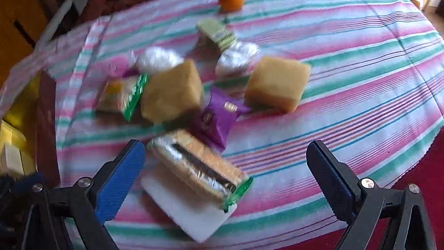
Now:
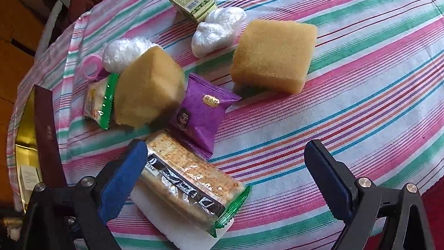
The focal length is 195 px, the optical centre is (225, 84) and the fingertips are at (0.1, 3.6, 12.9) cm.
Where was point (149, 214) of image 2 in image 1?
[160, 198]
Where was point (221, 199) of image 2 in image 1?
[234, 181]
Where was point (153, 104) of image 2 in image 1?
[179, 106]
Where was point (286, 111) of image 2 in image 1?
[283, 124]
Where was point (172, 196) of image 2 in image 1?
[193, 176]
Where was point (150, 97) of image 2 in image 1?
[178, 99]
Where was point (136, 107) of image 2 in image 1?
[164, 105]
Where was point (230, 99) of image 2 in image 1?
[243, 109]
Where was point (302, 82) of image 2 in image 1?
[296, 104]
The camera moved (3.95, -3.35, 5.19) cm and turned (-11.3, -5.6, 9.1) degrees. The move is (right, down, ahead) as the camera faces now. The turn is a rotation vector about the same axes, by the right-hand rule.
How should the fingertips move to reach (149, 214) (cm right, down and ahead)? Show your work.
In image 1: (160, 198)
Lens distortion: too large to triangulate
Depth by eye ~ 14.8 cm
Right of the camera ~ -7.4 cm
Down from the camera ~ 12.7 cm
Offset = (right, down, depth) - fingertips = (-7.4, 12.7, 14.8) - (0.1, 3.6, 12.9) = (-7.5, 9.1, 1.9) cm
Between the fingers? no
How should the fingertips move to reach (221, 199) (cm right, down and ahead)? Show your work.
In image 1: (234, 181)
Lens distortion: too large to triangulate
Depth by eye ~ 12.8 cm
Right of the camera ~ -0.3 cm
Down from the camera ~ 8.7 cm
Offset = (right, down, depth) - fingertips = (-0.3, 8.7, 12.8) - (0.1, 3.6, 12.9) = (-0.4, 5.1, -0.1) cm
Between the fingers? no
